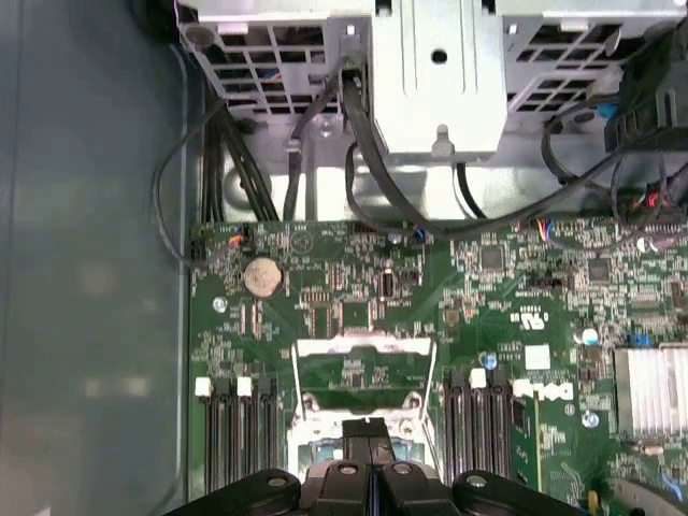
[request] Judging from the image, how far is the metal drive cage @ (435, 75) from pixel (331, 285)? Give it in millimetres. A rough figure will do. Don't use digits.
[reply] One hundred seventeen millimetres
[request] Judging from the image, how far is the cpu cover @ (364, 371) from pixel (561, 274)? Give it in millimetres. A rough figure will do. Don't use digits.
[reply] One hundred eighteen millimetres
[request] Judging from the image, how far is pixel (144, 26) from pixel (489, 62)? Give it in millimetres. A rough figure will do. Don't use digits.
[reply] One hundred forty-three millimetres
